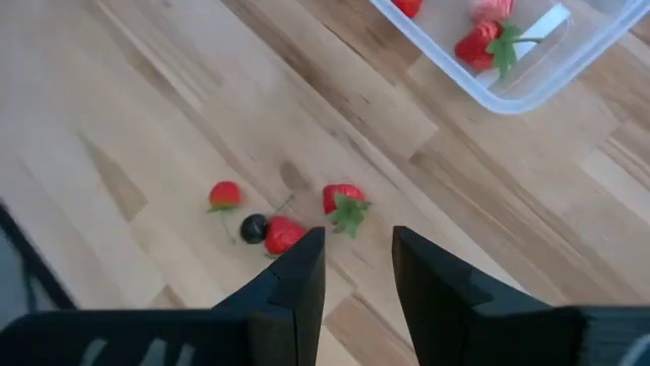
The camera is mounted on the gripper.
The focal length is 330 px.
### Width across the dark cherry, please. Report lengths in m.
0.022 m

### How distant is the red strawberry near x=285, y=233 from the dark cherry near x=254, y=228?
(A) 0.060 m
(B) 0.029 m
B

